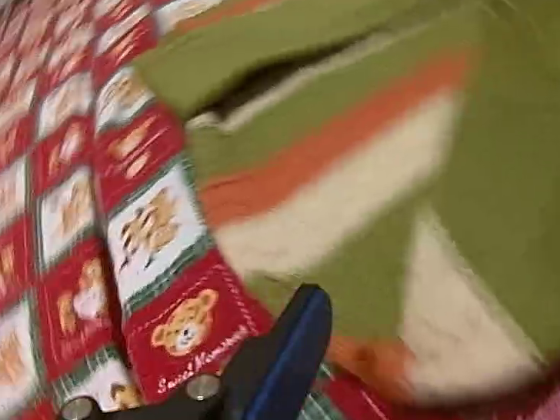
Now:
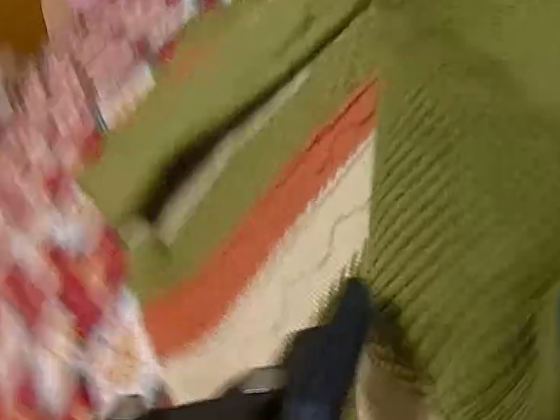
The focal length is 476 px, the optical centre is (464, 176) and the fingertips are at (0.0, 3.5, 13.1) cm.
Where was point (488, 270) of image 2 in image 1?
[531, 217]
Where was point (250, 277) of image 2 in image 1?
[313, 178]
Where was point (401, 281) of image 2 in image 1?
[458, 207]
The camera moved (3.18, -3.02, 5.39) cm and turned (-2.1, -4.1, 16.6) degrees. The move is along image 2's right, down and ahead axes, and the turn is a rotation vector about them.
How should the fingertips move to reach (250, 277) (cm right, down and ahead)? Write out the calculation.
In image 1: (313, 178)
Lens distortion: too large to triangulate
Estimated depth ≈ 18.4 cm
Right of the camera ≈ -9.1 cm
Down from the camera ≈ 4.3 cm
Offset = (right, down, depth) - fingertips = (-9.1, 4.3, 18.4) - (0.0, 3.5, 13.1) = (-9.1, 0.8, 5.3) cm
Between the fingers? no
